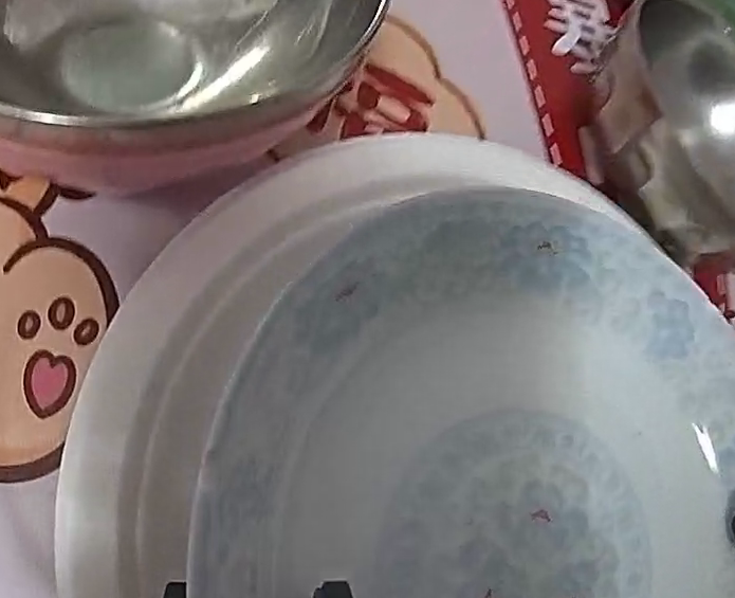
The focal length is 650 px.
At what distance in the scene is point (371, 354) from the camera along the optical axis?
149 mm

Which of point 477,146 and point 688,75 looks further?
point 688,75

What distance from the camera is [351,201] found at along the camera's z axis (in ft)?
0.576

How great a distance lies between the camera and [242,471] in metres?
0.116

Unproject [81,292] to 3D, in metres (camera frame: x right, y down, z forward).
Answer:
(-0.075, -0.004, 0.161)

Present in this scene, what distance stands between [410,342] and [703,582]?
0.115m

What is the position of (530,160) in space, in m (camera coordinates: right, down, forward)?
(0.053, -0.046, 0.204)

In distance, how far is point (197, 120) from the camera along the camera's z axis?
0.379ft

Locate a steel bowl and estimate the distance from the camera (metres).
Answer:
(136, 10), 0.165 metres

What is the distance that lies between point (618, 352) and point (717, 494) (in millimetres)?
55

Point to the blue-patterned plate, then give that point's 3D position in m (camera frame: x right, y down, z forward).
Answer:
(507, 571), at (0.037, 0.065, 0.149)

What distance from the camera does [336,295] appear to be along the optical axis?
0.453ft

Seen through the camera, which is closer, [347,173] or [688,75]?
[347,173]

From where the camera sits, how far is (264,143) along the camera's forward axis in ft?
0.453

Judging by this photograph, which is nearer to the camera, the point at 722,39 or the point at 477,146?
the point at 477,146

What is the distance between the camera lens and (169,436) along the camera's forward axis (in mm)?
142

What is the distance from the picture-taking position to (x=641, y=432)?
17.5cm

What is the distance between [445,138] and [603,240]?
0.056 m

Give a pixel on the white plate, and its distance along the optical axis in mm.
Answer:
(136,454), 135 mm

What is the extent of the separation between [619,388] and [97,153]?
0.146m
